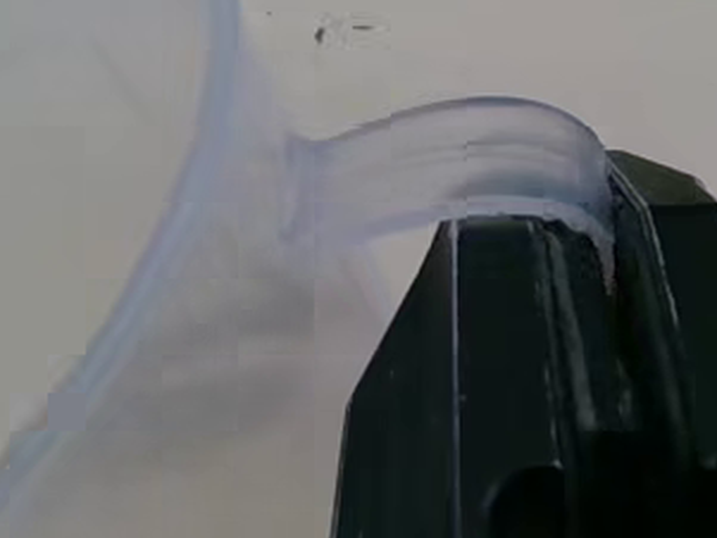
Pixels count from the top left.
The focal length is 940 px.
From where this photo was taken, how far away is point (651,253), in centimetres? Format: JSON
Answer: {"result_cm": 6.7}
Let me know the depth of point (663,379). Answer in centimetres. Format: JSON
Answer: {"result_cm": 6.0}
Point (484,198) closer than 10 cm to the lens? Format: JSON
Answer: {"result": true}
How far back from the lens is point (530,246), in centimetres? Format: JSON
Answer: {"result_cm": 7.1}
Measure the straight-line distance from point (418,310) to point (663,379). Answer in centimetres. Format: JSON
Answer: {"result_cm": 1.8}
